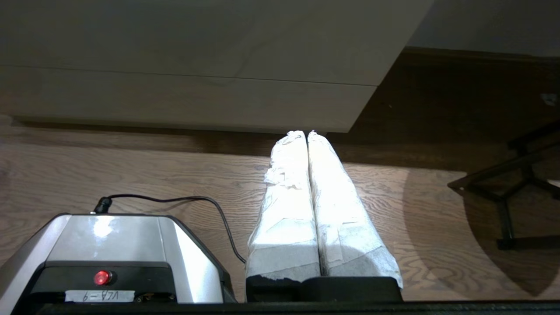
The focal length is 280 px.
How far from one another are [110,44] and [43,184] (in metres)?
0.611

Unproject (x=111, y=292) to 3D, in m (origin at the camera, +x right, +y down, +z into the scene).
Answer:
(-0.330, 0.259, 0.536)

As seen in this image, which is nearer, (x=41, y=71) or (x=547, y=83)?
(x=41, y=71)

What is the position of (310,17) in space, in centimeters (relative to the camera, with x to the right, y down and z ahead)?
(4.5, -22.1, 43.8)

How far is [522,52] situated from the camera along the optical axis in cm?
70.9

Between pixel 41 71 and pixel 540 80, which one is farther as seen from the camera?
pixel 540 80

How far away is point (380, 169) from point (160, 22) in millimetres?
737

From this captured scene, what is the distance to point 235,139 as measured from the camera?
2.997 ft

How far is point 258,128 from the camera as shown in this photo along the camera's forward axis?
0.850 meters

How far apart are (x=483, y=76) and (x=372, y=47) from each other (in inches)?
33.18

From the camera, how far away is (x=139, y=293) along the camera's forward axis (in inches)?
21.09

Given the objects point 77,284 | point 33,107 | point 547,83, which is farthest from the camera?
point 547,83

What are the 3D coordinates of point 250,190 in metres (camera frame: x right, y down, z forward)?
(-0.098, 0.098, 0.862)

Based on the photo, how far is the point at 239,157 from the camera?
0.895 meters

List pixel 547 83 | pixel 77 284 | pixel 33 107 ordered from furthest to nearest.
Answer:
1. pixel 547 83
2. pixel 33 107
3. pixel 77 284

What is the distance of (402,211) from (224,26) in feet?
2.424

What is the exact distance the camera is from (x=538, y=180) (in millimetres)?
897

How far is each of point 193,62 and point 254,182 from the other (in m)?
0.422

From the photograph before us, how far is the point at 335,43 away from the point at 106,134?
798 mm

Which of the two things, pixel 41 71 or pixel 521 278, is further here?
pixel 521 278

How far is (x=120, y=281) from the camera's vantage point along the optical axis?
21.39 inches

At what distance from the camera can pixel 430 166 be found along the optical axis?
3.049 ft

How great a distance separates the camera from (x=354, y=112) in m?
0.714
